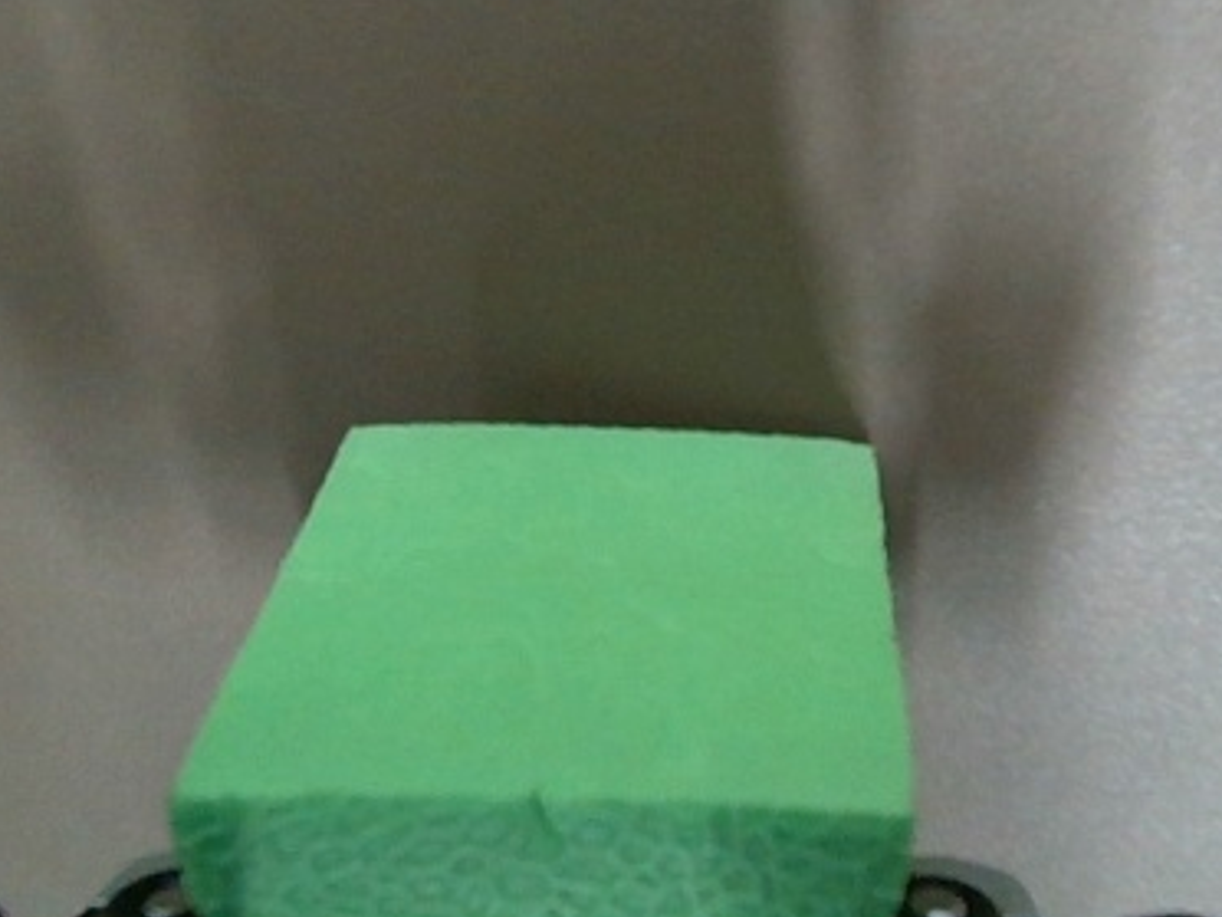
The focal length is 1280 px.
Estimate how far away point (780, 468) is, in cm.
14.0
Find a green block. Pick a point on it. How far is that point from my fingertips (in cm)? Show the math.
Where the fingertips would meet: pixel (597, 830), depth ≈ 16.4 cm
Green block: pixel (540, 810), depth ≈ 9.8 cm
Ahead = object depth − fingertip depth = 9.8 − 16.4 = -6.6 cm
Right of the fingertips ≈ 0.0 cm
Down from the fingertips ≈ -2.7 cm
Straight-line distance = √(ahead² + right² + down²) = √((-6.6)² + 0.0² + (-2.7)²) = 7.1 cm
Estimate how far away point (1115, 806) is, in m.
0.160
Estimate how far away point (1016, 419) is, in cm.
14.3
